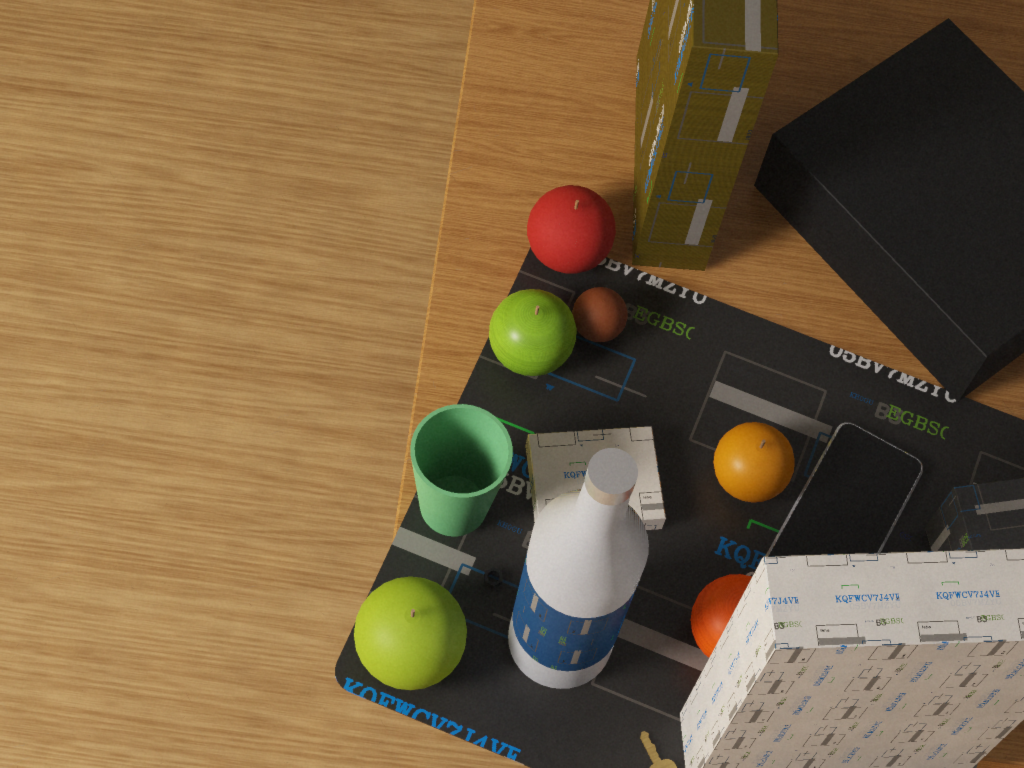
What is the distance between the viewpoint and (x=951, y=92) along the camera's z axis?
63.20 inches

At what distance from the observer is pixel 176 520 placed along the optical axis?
2328 millimetres

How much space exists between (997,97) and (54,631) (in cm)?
122.3

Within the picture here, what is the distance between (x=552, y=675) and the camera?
141.6 cm

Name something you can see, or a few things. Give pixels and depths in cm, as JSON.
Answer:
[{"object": "ball", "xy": [600, 314], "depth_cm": 153.2}, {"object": "bottle", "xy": [579, 576], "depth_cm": 126.2}]

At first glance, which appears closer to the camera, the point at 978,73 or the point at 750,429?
the point at 750,429

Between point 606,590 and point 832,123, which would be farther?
point 832,123

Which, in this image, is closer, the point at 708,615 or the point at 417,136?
the point at 708,615

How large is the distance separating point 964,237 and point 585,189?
0.965 feet

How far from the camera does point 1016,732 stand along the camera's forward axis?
1.455m

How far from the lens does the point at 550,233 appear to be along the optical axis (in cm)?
154.4

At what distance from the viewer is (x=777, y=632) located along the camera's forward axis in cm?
114.2

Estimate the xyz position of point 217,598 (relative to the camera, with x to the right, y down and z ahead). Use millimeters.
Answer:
(-336, 245, 2290)

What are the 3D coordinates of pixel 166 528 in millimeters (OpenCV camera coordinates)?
(-400, 167, 2322)

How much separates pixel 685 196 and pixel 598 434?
0.624 feet

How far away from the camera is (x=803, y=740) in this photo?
131.4 centimetres

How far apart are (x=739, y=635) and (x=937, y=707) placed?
0.464 feet

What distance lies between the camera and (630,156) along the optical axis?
164.8 cm
